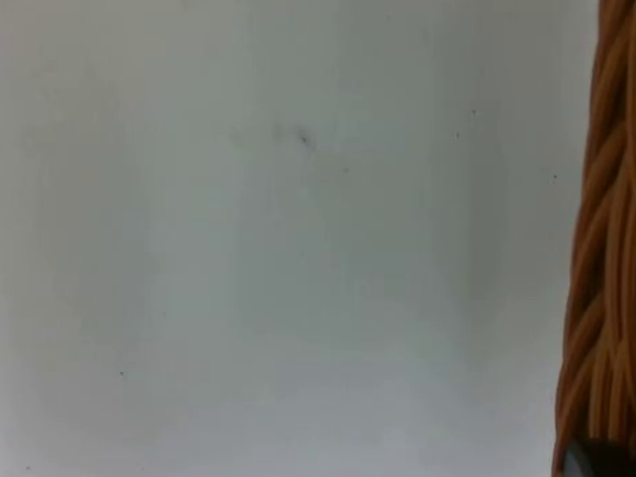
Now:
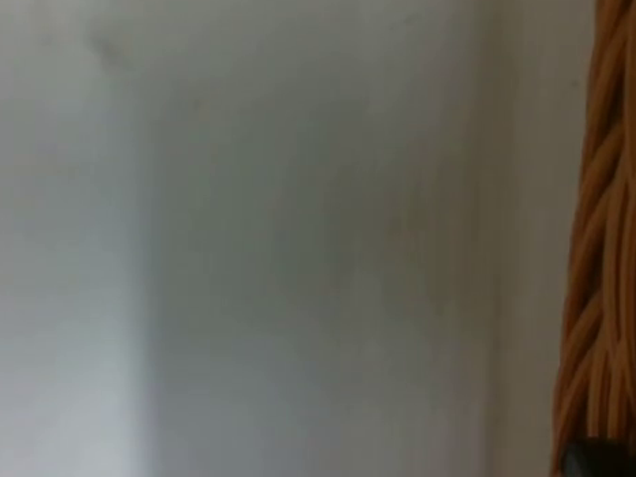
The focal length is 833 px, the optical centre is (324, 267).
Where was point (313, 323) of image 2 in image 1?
[398, 302]
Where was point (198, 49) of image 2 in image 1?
[346, 143]
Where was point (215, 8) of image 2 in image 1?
[357, 123]
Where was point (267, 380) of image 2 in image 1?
[370, 333]
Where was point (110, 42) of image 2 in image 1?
[305, 137]
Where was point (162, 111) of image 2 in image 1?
[326, 174]
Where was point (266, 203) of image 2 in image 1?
[376, 229]
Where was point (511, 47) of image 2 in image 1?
[516, 152]
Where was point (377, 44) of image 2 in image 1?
[441, 146]
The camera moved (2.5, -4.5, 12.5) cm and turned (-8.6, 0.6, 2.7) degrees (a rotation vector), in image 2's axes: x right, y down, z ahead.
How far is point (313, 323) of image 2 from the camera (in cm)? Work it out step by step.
Match in image 1: (398, 302)
Lens distortion: small
Corrected for the turn = (398, 302) rotated by (8.6, -0.6, -2.7) degrees = (388, 173)
Parallax in y = 173 - 323 = -150 px
Pixels from centre = 173 - 267 = -94 px
Depth = (focal length * move down - pixels from centre * move ahead) / parallax = (833 * (-4.5) - (-94) * 12.5) / (-150) = (-3748.5 - (-1175)) / (-150) = -2573.5 / (-150) = 17.2 cm
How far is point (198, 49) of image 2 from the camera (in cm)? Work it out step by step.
Match in image 1: (346, 143)
Lens distortion: small
Corrected for the turn = (346, 143) rotated by (8.6, -0.6, -2.7) degrees = (329, 11)
Parallax in x = 329 - 198 = 131 px
Pixels from centre = 329 - 324 = 5 px
Depth = (focal length * move right - pixels from centre * move ahead) / parallax = (833 * 2.5 - 5 * 12.5) / 131 = (2082.5 - 62.5) / 131 = 2020 / 131 = 15.4 cm
